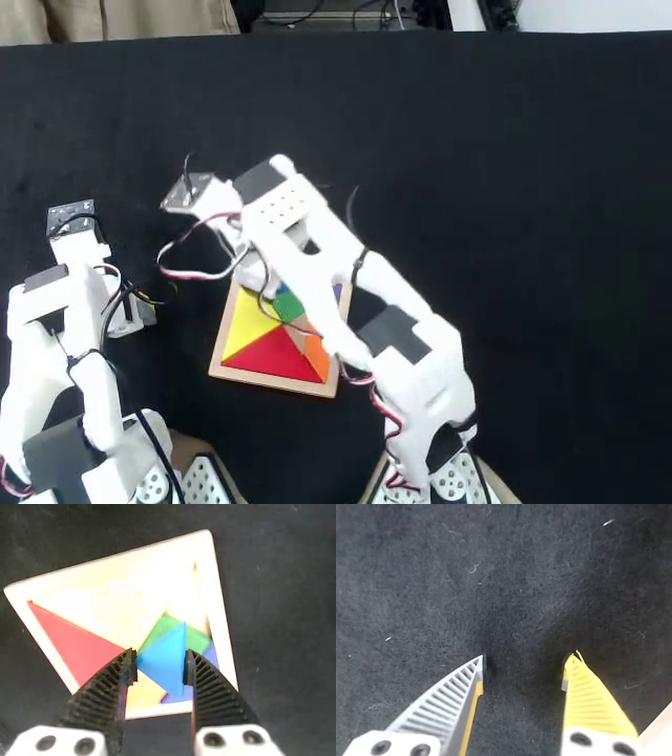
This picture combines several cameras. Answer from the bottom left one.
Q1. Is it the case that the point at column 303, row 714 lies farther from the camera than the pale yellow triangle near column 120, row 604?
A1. yes

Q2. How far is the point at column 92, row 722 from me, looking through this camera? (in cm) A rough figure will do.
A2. ~8 cm

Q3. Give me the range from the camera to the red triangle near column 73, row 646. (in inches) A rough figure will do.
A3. ~6 in

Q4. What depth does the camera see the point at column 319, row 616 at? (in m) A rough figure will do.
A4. ~0.14 m

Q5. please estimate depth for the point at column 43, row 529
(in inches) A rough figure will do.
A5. ~5 in

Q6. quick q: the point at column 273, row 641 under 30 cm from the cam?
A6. yes

